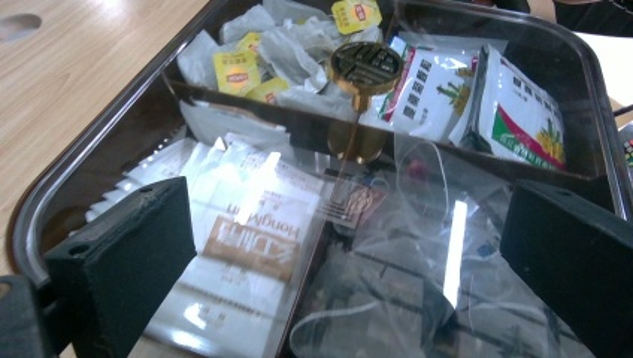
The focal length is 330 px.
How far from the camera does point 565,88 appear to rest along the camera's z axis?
0.210 m

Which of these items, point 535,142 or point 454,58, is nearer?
point 535,142

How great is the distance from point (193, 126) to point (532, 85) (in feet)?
0.691

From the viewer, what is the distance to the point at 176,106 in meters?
0.202

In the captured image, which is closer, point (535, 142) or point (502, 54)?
point (535, 142)

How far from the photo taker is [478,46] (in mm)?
240

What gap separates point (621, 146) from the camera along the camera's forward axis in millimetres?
159

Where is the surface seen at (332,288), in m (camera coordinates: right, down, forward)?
(0.006, 0.045, 0.132)

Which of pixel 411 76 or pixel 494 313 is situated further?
pixel 411 76

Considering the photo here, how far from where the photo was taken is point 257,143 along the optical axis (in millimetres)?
183

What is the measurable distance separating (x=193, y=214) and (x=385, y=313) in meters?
0.101

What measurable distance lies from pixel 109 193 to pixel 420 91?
18.6cm

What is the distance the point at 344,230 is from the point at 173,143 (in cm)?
12.6

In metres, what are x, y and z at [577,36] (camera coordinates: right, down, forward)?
(0.166, -0.091, 0.205)

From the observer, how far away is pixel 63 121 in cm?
25.0

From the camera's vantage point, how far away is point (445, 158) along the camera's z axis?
0.164 metres

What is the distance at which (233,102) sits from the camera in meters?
0.186

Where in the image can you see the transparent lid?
(418, 246)
